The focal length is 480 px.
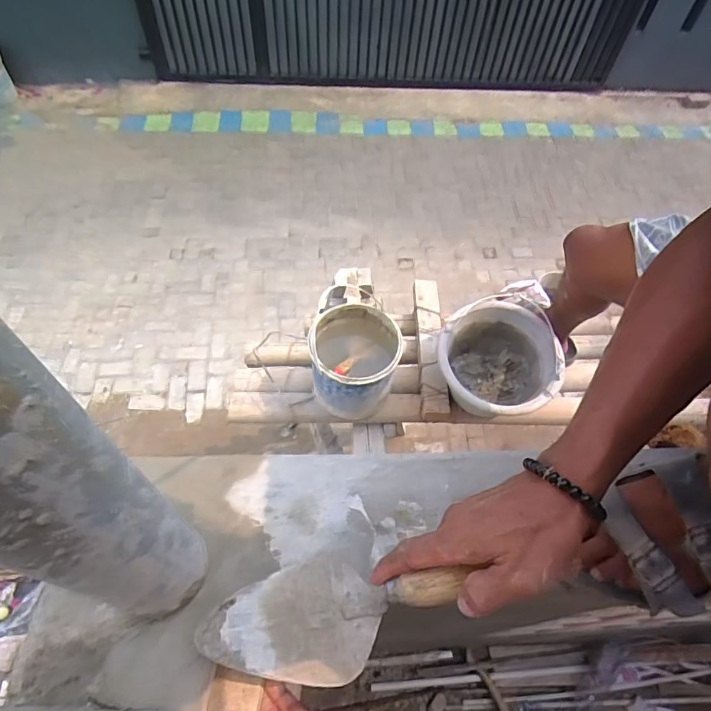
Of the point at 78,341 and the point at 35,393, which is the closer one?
the point at 35,393

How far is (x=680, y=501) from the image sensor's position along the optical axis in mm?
412

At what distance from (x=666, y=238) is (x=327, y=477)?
48.0 cm

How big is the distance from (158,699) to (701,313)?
473mm

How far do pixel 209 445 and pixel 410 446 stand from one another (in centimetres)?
98.3

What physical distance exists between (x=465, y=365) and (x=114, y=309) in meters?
2.146

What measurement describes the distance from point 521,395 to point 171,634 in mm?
813

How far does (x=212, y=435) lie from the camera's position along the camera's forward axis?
237.0 centimetres

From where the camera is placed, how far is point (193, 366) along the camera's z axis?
96.73 inches

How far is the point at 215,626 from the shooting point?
35.8 centimetres

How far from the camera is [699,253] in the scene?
333 mm

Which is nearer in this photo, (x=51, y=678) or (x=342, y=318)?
(x=51, y=678)

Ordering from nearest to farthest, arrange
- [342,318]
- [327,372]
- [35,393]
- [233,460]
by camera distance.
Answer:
[35,393]
[233,460]
[327,372]
[342,318]

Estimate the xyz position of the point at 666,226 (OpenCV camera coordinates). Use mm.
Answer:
(374, -155, 578)

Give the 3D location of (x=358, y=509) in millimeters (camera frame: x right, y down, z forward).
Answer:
(3, 144, 449)

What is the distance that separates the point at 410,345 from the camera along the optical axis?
3.705ft

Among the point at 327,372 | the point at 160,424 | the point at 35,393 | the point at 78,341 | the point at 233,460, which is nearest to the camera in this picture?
the point at 35,393

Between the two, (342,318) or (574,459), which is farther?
(342,318)

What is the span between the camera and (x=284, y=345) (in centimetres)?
110.3

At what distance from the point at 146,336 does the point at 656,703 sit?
265.7cm

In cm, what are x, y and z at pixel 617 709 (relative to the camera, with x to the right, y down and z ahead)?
(89.4, 120.8, 164.6)

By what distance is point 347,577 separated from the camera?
0.390 meters

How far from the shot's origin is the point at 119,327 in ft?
8.414
